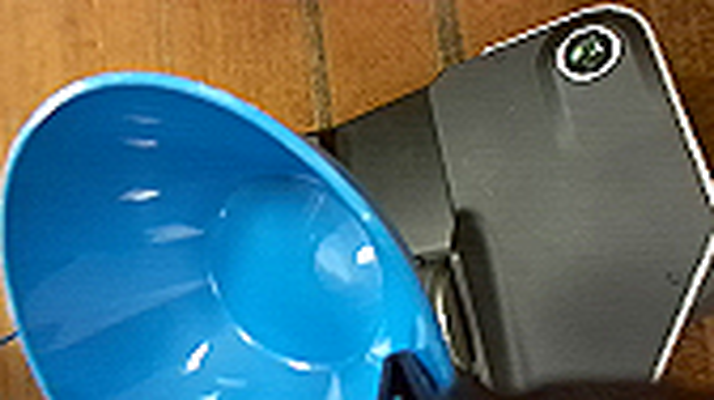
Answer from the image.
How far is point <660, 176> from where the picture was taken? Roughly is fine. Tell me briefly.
Roughly 354 millimetres from the viewpoint.
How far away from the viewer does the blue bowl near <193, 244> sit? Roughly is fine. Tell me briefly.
Roughly 187 millimetres.
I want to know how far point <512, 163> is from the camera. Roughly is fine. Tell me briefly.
Close to 426 millimetres.
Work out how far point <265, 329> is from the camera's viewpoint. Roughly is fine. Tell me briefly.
The depth is 191 millimetres.
